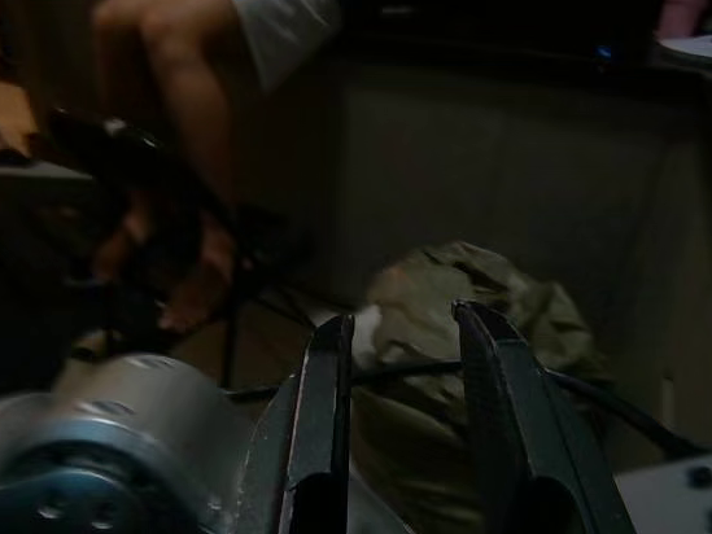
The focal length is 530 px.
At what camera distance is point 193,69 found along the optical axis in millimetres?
829

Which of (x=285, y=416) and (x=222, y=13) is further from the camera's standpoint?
(x=222, y=13)

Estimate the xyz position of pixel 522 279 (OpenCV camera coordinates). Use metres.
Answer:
(0.317, 0.021, 0.983)

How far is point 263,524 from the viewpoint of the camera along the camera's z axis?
64 millimetres

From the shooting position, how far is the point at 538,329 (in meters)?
0.889

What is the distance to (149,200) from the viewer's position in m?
1.061

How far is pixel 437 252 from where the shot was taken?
3.450 ft

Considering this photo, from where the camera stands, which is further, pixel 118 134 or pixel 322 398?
pixel 118 134

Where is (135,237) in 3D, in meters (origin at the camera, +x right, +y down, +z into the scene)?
(-0.460, -0.064, 1.091)

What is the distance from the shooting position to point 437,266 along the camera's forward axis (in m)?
1.017

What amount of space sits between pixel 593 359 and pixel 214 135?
0.726m

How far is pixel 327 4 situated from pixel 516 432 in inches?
40.19

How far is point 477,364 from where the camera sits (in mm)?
95

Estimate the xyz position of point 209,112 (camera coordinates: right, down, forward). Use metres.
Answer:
(-0.242, -0.259, 0.852)

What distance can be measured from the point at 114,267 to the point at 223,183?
388 millimetres

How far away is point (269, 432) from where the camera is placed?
0.076 metres

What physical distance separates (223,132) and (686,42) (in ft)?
2.697

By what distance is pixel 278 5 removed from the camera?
88.1cm

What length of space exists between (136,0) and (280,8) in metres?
0.234

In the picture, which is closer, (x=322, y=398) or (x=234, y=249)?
(x=322, y=398)

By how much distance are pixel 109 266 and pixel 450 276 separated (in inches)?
28.35
